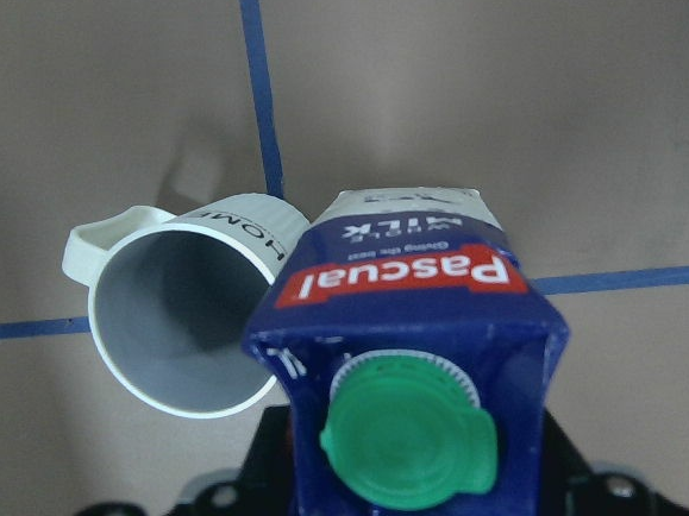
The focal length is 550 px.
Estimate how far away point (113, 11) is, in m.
0.289
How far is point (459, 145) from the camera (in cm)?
28.7
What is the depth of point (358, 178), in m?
0.296
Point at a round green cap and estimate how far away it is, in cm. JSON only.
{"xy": [405, 439], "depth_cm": 11.1}
